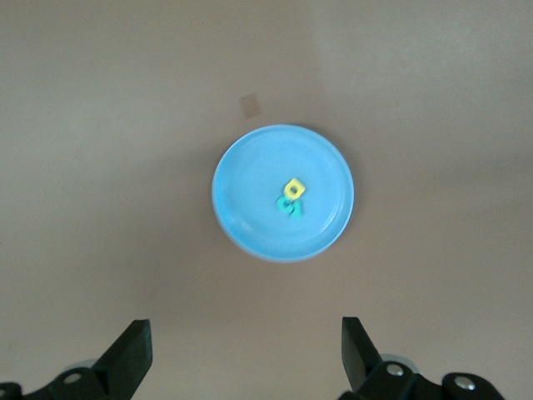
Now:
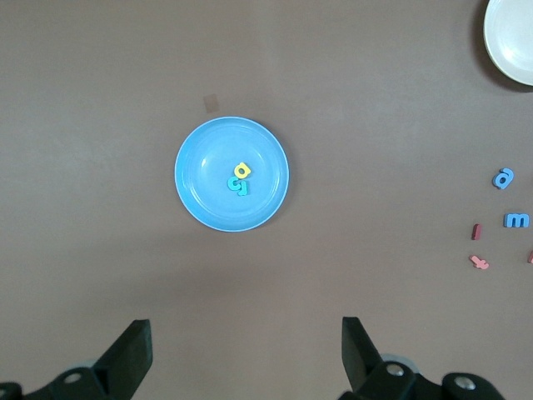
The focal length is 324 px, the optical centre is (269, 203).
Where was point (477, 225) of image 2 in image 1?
out of view
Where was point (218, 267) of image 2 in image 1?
[269, 294]
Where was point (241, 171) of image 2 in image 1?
[294, 189]
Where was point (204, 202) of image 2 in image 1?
[249, 227]
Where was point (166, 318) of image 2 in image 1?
[214, 344]
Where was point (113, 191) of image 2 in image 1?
[143, 215]
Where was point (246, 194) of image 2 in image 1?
[299, 217]
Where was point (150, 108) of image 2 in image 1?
[176, 116]
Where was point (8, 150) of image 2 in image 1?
[23, 173]
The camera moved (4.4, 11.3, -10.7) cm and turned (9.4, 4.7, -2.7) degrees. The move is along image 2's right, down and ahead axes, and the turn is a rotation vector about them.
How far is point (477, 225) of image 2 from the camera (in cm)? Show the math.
Same point in image 1: out of view, so can't triangulate
Estimated depth ≈ 56.4 cm
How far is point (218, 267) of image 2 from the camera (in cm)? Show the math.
Same point in image 1: (269, 294)
Lens distortion: small
Without the rotation = (269, 294) rotated by (-9.4, -4.7, 2.7) degrees = (236, 354)
Shift in y = 354 - 267 = 87 px
Pixels from centre = 354 - 203 = 151 px
Depth = (focal length · move down - pixels from centre · move ahead) / shift = (324 · 11.3 - 151 · (-10.7)) / 87 = (3661.2 - (-1615.7)) / 87 = 5276.9 / 87 = 60.7 cm
